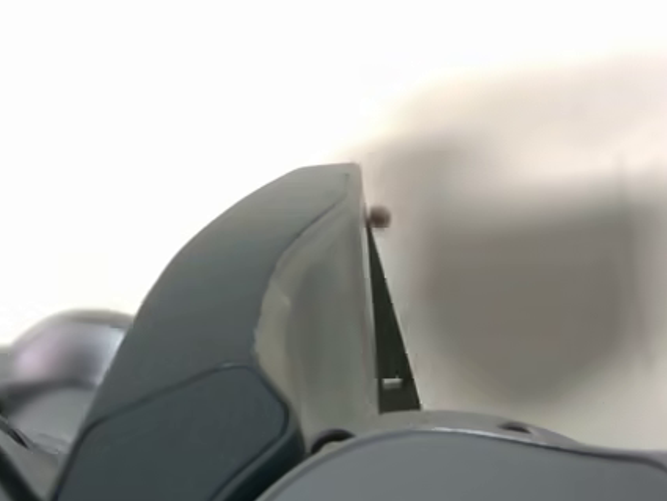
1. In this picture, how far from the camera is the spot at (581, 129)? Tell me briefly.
Along the camera's viewing axis, the spot at (581, 129) is 8.2 in out.
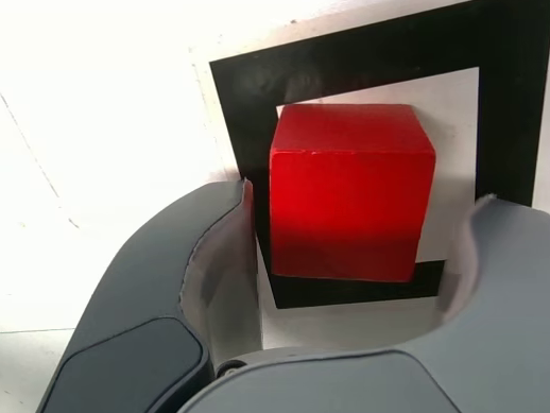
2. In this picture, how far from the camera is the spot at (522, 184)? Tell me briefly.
Along the camera's viewing axis, the spot at (522, 184) is 5.6 in out.
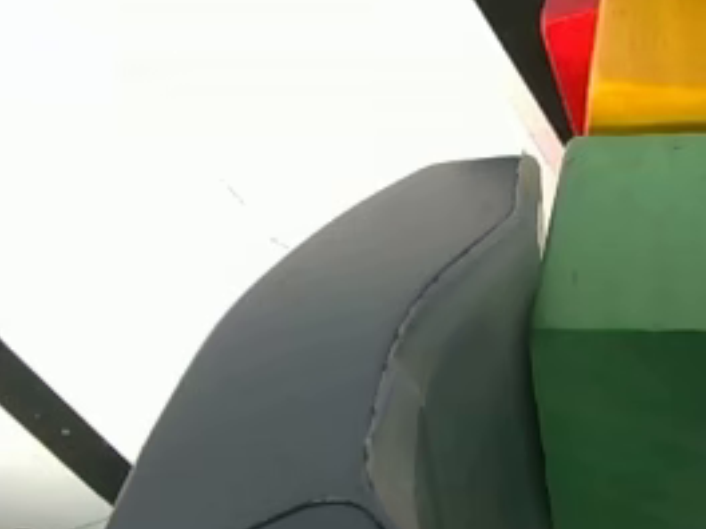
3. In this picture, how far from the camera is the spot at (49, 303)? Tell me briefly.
Along the camera's viewing axis, the spot at (49, 303) is 11.8 in out.
